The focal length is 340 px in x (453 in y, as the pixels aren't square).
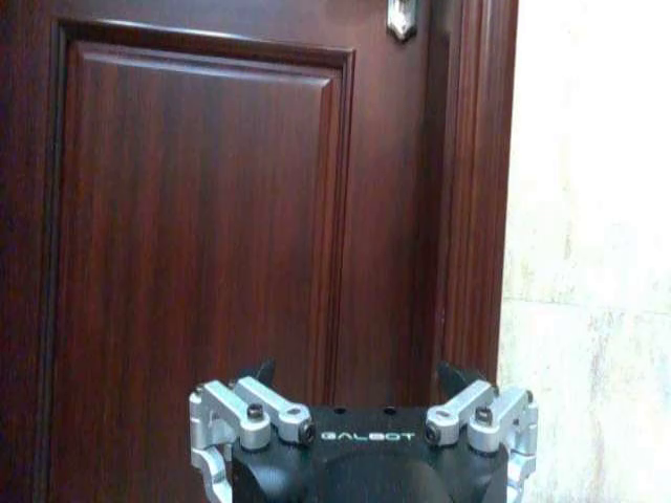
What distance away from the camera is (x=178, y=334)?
0.51m

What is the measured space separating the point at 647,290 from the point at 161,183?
2.230ft

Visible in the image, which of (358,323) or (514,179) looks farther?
(358,323)

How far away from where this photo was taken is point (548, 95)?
436 mm

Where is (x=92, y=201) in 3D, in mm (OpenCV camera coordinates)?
(-378, -58, 503)

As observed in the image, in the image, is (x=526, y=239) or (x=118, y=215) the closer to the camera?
(x=526, y=239)

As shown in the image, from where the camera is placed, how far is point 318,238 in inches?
20.57

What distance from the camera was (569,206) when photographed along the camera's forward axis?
0.44 m

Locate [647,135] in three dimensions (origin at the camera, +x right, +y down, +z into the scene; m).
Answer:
(0.391, -0.114, 0.442)

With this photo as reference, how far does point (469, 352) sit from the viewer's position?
41.2 centimetres

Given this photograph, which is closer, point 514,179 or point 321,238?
point 514,179

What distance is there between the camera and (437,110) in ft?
1.54

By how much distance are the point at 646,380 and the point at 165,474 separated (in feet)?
2.23

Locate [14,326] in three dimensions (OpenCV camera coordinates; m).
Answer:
(-0.490, 0.081, 0.495)

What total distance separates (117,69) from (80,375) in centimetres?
35.0

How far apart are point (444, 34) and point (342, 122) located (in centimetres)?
16.9

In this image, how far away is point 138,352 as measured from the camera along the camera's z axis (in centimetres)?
51.0

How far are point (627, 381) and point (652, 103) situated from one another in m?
0.27

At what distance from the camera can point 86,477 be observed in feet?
1.67

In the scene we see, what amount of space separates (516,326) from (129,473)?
0.58m

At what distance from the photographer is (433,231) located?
455 millimetres
